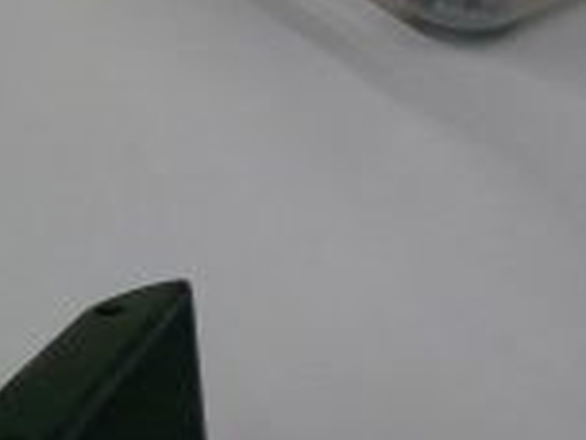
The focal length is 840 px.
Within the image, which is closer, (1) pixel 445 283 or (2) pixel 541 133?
(1) pixel 445 283

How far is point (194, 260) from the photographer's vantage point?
188mm

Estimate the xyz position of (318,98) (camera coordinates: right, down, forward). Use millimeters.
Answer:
(8, -33, 233)

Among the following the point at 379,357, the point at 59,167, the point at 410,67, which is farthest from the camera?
the point at 410,67

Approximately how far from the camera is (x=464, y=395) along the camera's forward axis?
0.16m

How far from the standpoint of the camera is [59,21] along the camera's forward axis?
0.26 metres

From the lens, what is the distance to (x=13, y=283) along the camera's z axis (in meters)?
0.18

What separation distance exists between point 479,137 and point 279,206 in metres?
0.06

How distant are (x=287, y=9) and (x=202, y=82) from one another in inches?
1.81

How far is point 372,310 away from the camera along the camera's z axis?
17.8cm

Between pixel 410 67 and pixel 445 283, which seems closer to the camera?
pixel 445 283

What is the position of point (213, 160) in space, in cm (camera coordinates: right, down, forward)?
(-1.8, -1.4, 21.3)

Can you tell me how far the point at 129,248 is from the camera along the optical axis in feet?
0.63

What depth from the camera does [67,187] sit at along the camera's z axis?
0.673 ft

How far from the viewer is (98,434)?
0.07 metres

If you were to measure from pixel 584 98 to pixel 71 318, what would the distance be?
0.15m

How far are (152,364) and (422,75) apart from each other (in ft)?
0.57

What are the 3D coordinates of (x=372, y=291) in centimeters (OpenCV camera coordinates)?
(1.8, 1.6, 18.2)

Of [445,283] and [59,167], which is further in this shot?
[59,167]

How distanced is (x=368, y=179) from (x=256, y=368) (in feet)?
0.20

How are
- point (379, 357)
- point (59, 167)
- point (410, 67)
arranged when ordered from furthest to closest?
point (410, 67)
point (59, 167)
point (379, 357)

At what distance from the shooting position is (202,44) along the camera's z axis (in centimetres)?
25.0

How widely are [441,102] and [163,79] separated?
7.5 centimetres
